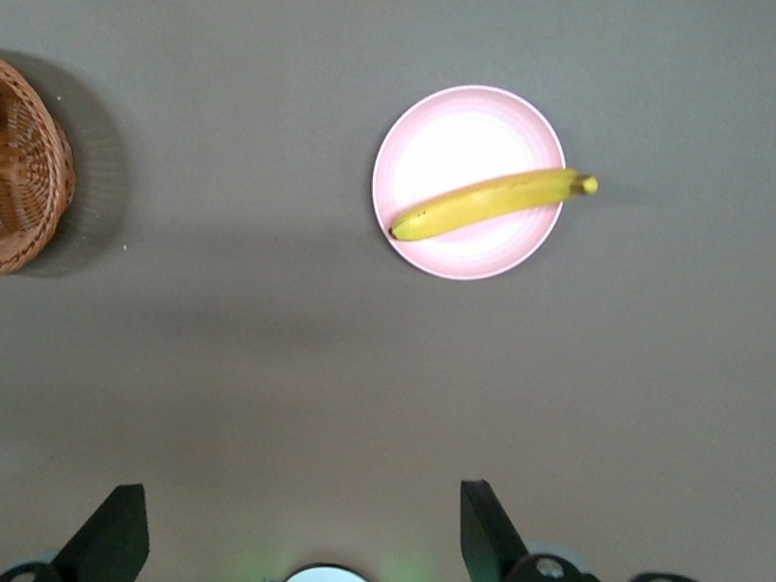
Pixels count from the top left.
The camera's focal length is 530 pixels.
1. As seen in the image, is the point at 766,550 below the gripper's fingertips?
yes
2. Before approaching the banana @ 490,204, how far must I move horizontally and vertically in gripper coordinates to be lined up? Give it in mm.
163 to the right and 108 up
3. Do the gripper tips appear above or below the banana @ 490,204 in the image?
below
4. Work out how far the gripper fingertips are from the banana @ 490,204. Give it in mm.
419
